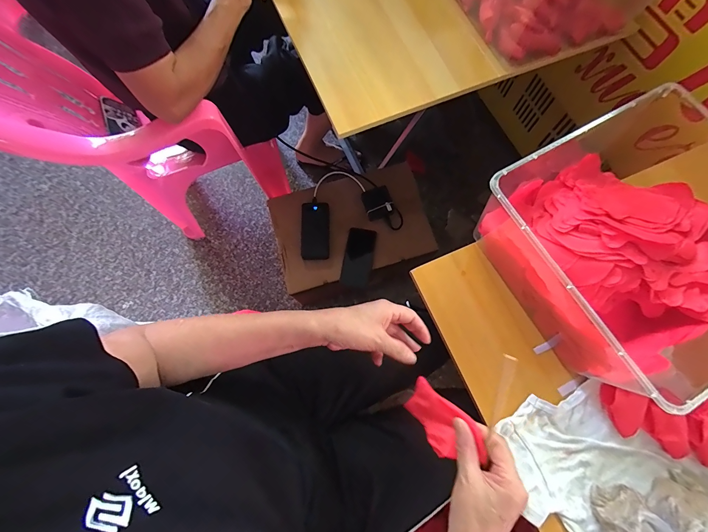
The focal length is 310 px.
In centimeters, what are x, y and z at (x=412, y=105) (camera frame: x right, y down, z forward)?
(9.9, -27.0, 51.5)

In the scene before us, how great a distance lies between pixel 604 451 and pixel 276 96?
0.881 metres

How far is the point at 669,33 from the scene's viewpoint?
0.551 meters

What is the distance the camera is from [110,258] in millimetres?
1027

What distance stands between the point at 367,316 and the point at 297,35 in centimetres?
54.2

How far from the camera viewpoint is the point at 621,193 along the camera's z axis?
0.470 metres

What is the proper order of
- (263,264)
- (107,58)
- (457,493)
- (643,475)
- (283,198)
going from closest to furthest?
1. (457,493)
2. (643,475)
3. (107,58)
4. (283,198)
5. (263,264)

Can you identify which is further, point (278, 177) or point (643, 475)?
point (278, 177)

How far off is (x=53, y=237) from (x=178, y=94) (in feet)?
3.085

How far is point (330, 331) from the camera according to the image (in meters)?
0.347

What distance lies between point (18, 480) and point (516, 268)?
49.9 centimetres

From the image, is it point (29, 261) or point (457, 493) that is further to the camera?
point (29, 261)

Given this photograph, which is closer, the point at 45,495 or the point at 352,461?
the point at 45,495

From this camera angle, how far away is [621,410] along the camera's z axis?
0.413m

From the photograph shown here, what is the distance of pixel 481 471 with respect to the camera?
12.41 inches

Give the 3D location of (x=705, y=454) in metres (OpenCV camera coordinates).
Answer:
(0.452, 0.243, 0.395)

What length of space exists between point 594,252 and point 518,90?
0.829 metres

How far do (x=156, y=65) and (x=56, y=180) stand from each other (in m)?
1.036

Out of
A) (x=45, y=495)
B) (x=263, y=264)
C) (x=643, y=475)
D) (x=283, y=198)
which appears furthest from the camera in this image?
(x=263, y=264)

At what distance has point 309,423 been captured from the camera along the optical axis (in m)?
0.428

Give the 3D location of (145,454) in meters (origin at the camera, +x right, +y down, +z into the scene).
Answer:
(-0.142, 0.128, 0.209)

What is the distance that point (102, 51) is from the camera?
1.826 ft

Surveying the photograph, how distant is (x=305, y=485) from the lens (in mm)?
377
